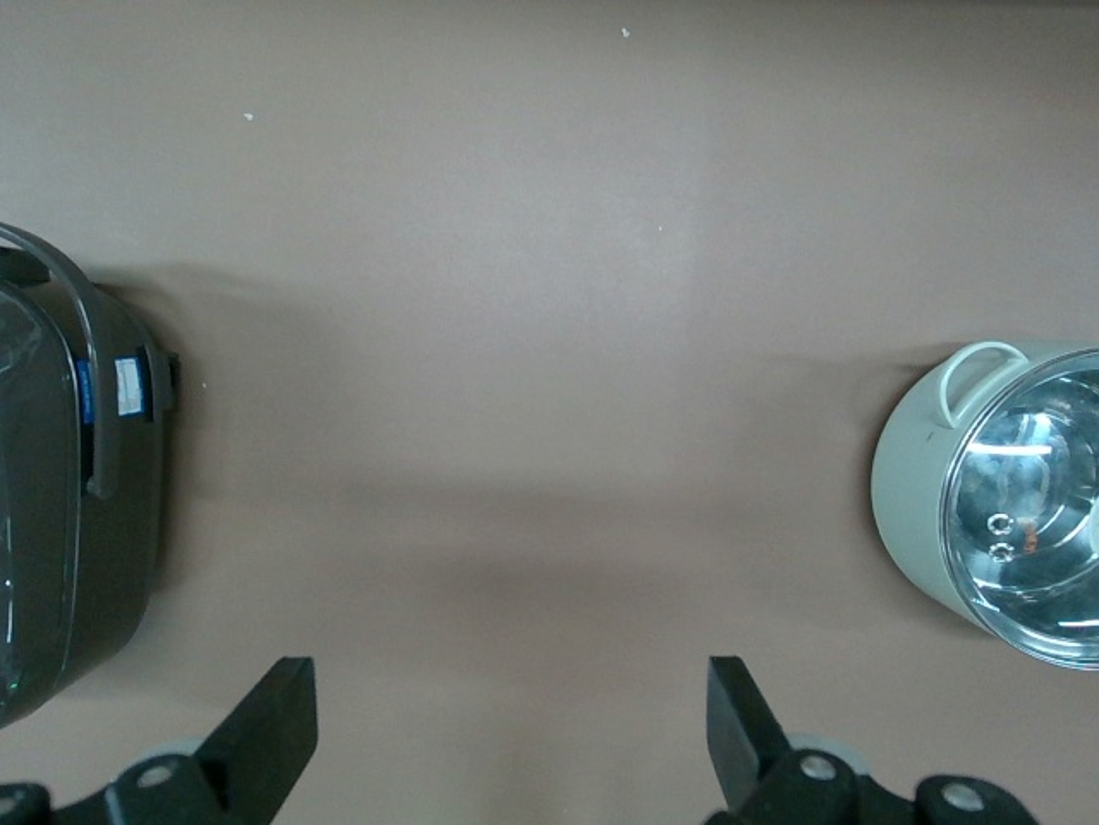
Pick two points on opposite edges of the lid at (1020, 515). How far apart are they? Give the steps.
Actual size: about 20.1 cm
Edge pixels: (1020, 378), (1020, 648)
Apparent size = 648 - 378 = 270 px
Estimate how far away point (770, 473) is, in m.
0.612
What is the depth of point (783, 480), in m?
0.612
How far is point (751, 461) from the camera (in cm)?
61.1
